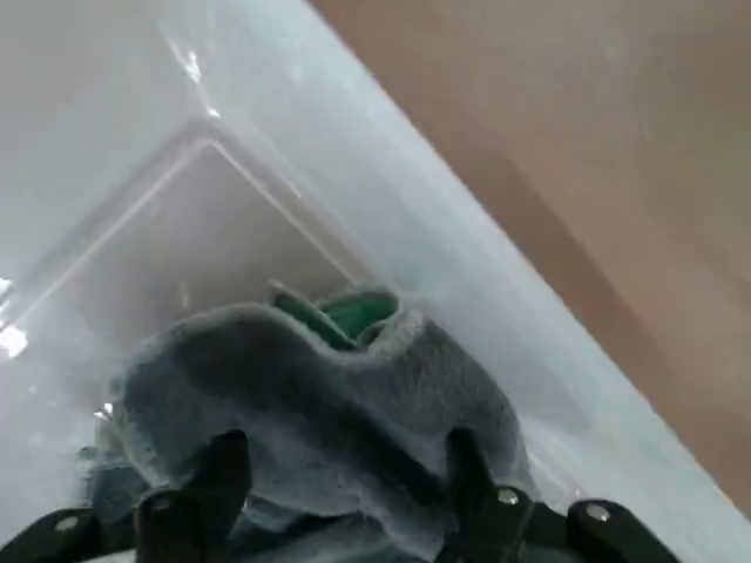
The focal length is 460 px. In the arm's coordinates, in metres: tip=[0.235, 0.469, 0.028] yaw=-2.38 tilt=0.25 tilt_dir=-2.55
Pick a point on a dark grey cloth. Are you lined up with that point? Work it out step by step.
Dark grey cloth: at (329, 404)
Where the gripper would land: (352, 442)
Gap right in the picture ≈ -0.010 m
Gap up in the picture ≈ 0.022 m
Picture right, in the arm's axes = (cos(yaw), sin(yaw)) = (cos(-2.38), sin(-2.38)) = (-0.724, -0.690)
Picture up, in the arm's axes = (-sin(yaw), cos(yaw)) = (0.690, -0.724)
Move = gap right × picture right + gap up × picture up = -0.010 × (-0.724, -0.690) + 0.022 × (0.690, -0.724) = (0.022, -0.009) m
Goal = tip + move = (0.235, 0.469) + (0.022, -0.009) = (0.257, 0.460) m
Length of the move = √(0.022² + (-0.009)²) = 0.024 m
Lined up (within 0.02 m)? 0.024 ≥ 0.02, so no
